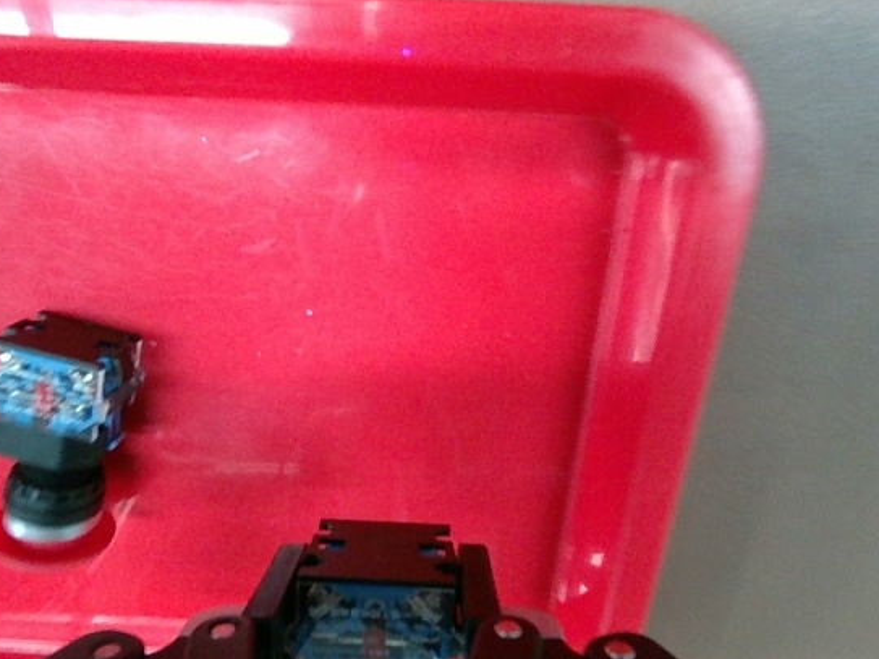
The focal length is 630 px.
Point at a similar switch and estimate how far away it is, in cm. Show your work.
Position in the image: (54, 420)
Edge pixels: (20, 540), (76, 316)
Span in the image = sqrt((76 - 20)^2 + (540 - 316)^2) = 231 px
Actual span ≈ 7.3 cm
Distance from the camera = focal length * actual span / span in the image = 630 * 7.3 / 231 = 19.9 cm
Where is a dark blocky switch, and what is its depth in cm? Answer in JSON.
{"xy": [376, 620], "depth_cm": 12.9}
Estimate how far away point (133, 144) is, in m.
0.178
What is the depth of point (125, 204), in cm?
18.5
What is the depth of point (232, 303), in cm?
19.8
